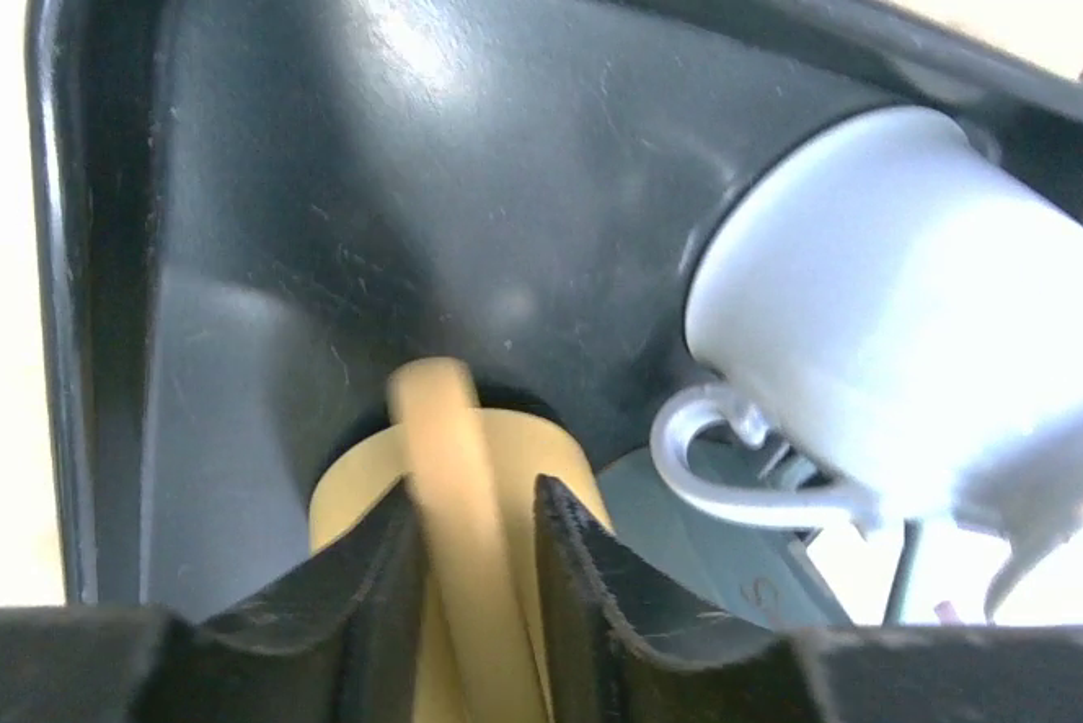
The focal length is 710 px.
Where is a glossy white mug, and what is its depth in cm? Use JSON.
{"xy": [892, 294], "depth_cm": 14.1}
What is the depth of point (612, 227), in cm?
16.2
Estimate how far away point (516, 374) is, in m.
0.186
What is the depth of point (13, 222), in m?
0.119
